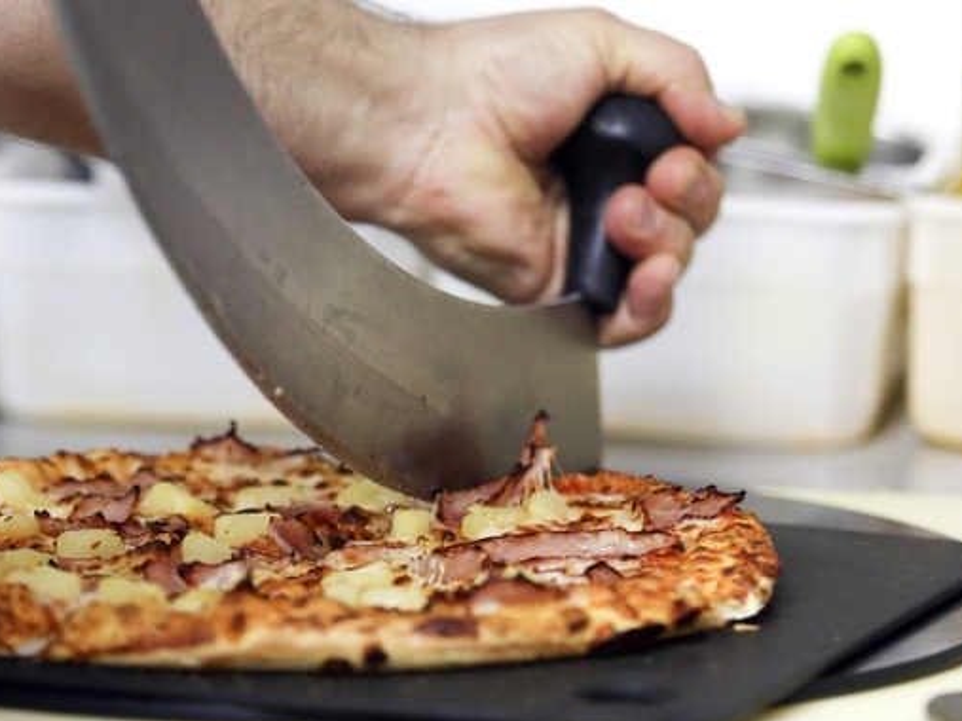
Question: How long is the pineapple chunk at (374, 589) in reality (cm)?
Answer: 3.6 centimeters

Question: gripper aperture needed for the black knife handle at (596, 181) (cm)?
Answer: 3.6 centimeters

Question: distance camera the black knife handle at (596, 181)
Report lengths in cm.
Answer: 121.0 centimeters

Question: camera to the pineapple chunk at (374, 589) distance pls
Report lengths in cm.
Answer: 98.6 centimeters

Question: In three-dimensional space, how far apart are the plastic container at (93, 304) and the black knife handle at (596, 181) (cm)?
Answer: 27.1 centimeters

